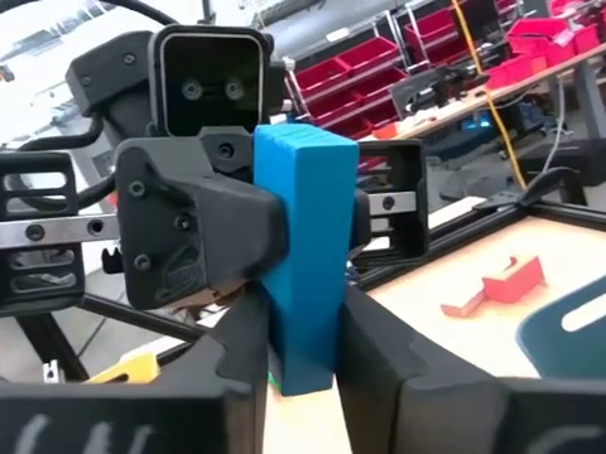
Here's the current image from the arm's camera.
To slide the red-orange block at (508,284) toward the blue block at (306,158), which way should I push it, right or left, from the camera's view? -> Left.
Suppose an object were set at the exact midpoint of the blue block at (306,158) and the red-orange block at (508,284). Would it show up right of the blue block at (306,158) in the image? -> Yes.
